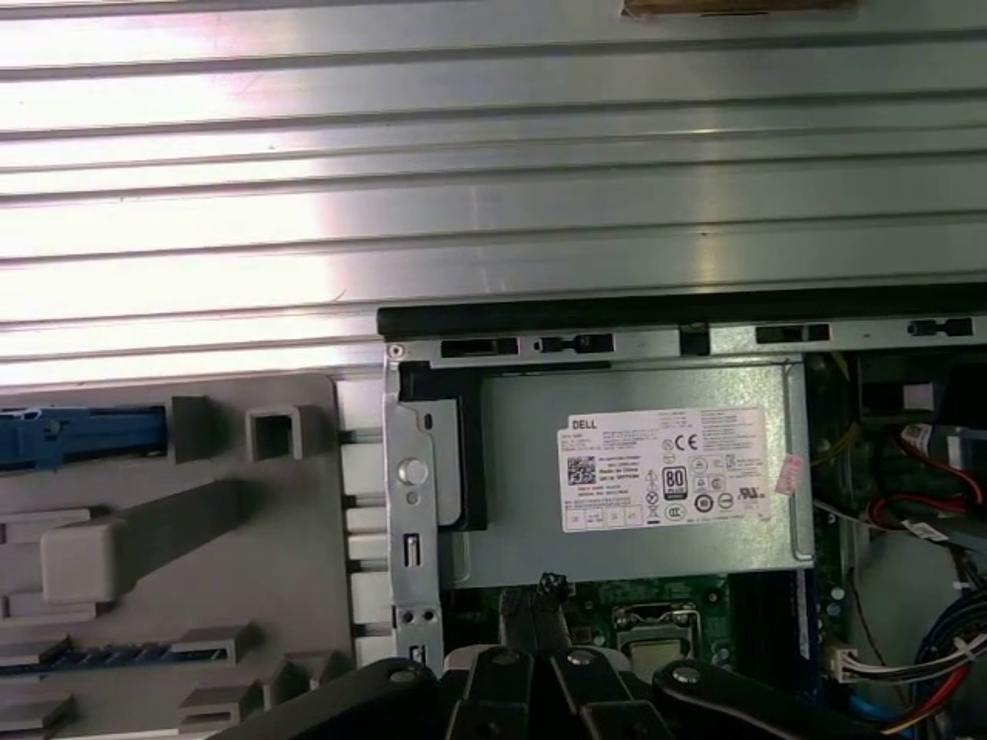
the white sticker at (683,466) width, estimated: 4.2 centimeters
